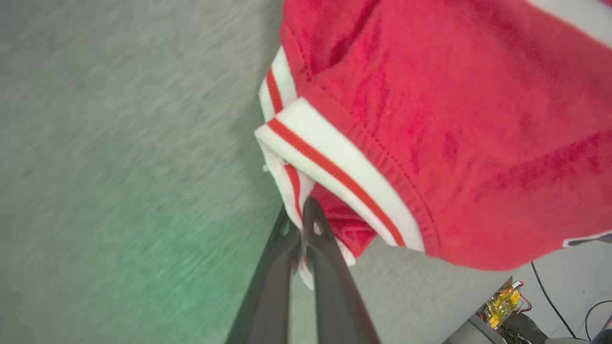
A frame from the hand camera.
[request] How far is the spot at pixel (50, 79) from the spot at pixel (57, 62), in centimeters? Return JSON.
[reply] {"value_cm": 0.6}
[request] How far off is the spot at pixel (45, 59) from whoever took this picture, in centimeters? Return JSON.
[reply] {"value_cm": 7.3}
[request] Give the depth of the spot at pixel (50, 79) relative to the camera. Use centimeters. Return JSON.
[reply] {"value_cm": 7.5}
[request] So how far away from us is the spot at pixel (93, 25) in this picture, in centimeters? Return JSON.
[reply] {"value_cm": 7.3}
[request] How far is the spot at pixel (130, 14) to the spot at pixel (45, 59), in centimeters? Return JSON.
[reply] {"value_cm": 3.3}
